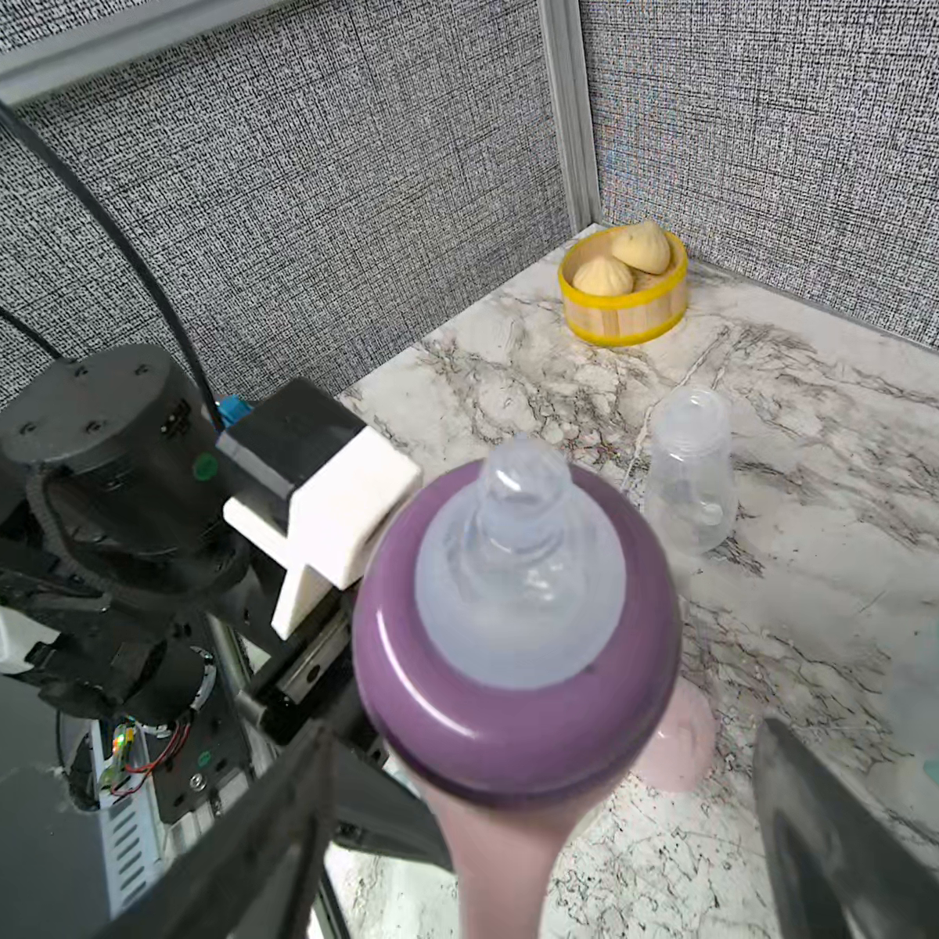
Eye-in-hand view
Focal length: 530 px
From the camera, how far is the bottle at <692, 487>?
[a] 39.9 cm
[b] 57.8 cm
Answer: [a] 39.9 cm
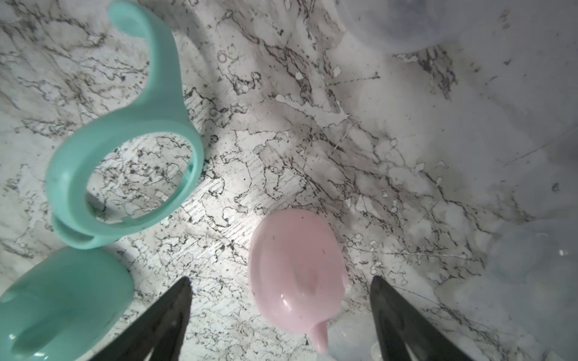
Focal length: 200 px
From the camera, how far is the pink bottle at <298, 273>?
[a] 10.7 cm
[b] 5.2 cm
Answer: [a] 10.7 cm
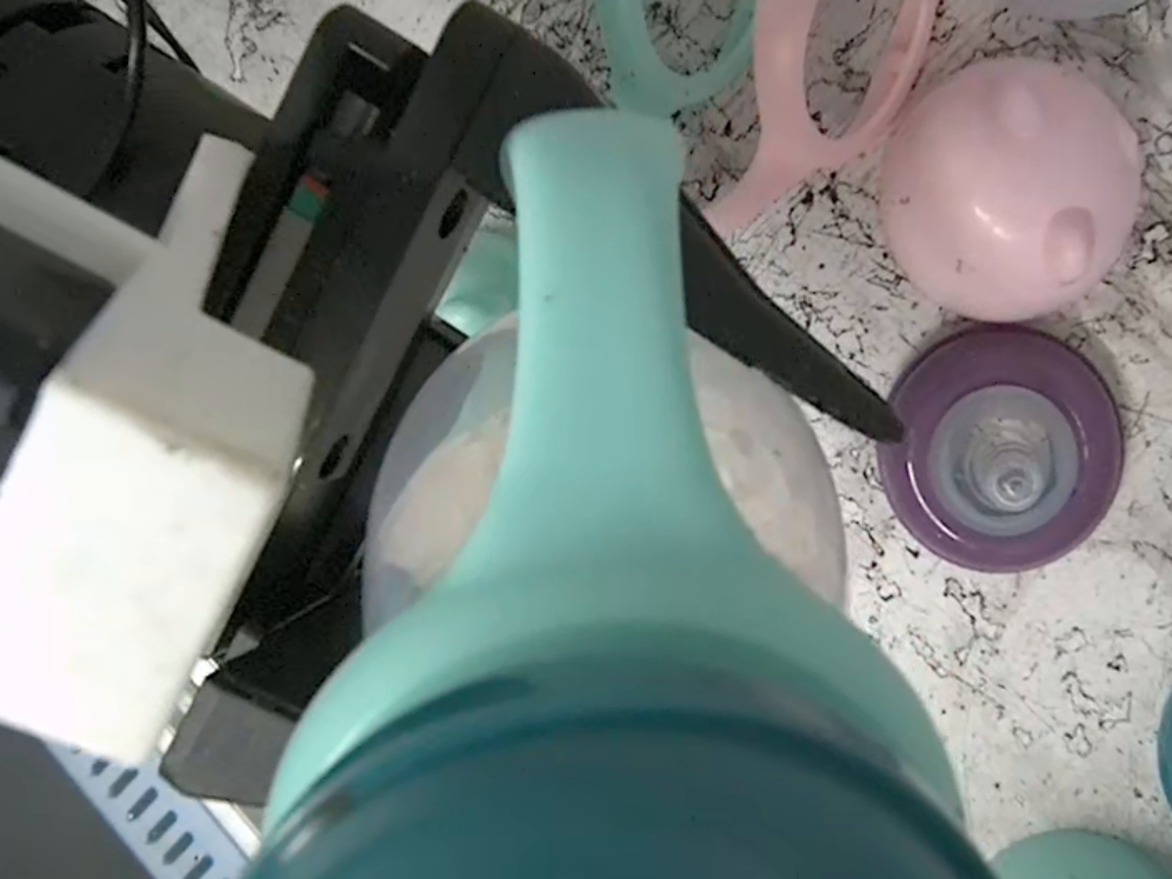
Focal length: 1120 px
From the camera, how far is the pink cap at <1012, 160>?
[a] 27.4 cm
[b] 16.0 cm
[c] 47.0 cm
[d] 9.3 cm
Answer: [a] 27.4 cm
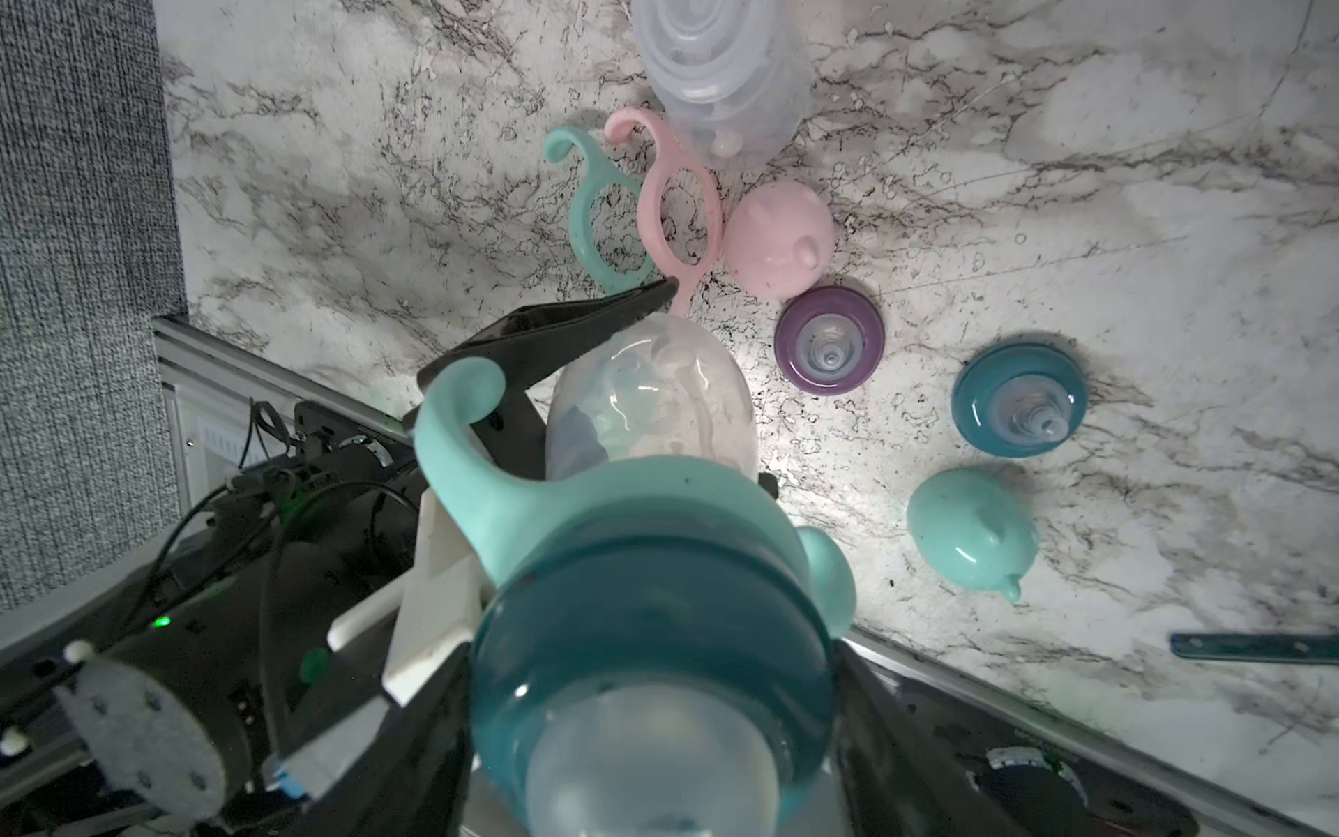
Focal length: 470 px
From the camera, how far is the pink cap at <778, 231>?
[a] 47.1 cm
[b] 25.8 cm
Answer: [b] 25.8 cm
